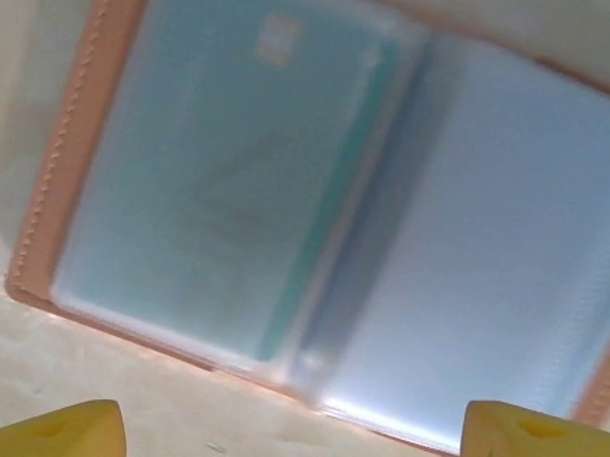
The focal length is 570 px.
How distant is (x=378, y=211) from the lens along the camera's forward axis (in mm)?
136

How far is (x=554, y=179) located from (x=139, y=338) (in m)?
0.111

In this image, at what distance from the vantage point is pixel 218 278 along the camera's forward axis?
0.139 metres

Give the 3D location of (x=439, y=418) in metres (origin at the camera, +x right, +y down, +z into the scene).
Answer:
(0.035, 0.049, 0.148)

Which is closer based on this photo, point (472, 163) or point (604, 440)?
point (604, 440)

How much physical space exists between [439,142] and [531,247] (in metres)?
0.035

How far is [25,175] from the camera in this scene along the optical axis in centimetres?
14.2

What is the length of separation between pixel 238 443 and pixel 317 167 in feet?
0.262

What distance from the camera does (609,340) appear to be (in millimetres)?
146

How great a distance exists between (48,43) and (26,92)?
0.013m

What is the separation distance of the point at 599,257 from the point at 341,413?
7.6cm

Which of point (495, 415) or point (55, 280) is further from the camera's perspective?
point (55, 280)

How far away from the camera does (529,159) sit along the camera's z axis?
13.4 centimetres

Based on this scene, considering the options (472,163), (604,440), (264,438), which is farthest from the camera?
(264,438)

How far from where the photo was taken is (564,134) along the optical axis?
0.436 feet

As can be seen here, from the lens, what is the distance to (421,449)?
159 mm

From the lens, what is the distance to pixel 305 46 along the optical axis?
5.07 inches

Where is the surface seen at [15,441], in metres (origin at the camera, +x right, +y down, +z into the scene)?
(-0.038, 0.028, 0.074)

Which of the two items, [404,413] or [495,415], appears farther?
[404,413]

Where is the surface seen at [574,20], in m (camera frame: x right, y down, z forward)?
(0.065, -0.050, 0.137)

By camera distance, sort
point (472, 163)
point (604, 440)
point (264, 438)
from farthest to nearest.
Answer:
1. point (264, 438)
2. point (472, 163)
3. point (604, 440)

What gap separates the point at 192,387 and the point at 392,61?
9.9 centimetres

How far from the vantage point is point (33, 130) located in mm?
140
